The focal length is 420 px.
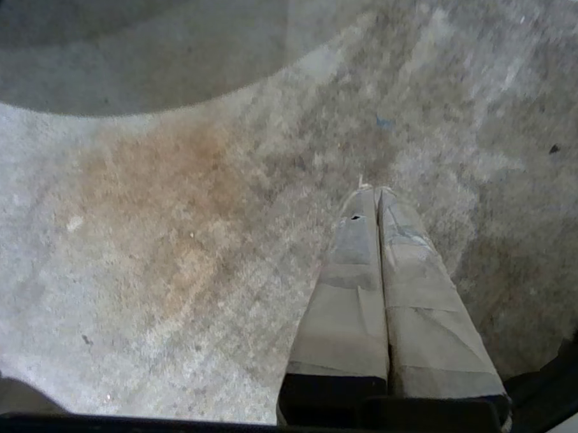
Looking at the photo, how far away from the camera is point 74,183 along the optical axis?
2.084ft

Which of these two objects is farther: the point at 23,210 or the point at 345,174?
the point at 23,210

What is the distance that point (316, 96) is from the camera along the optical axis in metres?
0.575

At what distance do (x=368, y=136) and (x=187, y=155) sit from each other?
0.842 feet

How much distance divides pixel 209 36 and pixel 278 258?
32.7 cm

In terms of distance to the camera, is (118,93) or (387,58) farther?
(118,93)

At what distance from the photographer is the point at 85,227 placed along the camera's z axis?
0.634 meters

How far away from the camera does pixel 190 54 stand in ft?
1.977

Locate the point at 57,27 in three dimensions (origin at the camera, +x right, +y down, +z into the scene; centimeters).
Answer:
(-32.8, -27.2, 63.3)

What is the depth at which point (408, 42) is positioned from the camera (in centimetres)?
55.3

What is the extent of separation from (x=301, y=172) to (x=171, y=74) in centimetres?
23.2

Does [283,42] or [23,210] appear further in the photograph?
[23,210]

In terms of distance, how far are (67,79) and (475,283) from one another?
65.0cm

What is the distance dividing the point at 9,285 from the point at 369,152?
56.3 centimetres

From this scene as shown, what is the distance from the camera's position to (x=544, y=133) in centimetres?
52.6

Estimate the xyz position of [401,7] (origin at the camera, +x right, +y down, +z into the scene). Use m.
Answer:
(0.156, -0.288, 0.553)

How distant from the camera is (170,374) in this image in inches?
24.39

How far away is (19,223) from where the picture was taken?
65.0cm

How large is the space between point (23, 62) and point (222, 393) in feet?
1.841

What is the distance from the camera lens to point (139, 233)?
621mm

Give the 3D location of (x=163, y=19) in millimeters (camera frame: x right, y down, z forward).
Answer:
(-175, -279, 608)
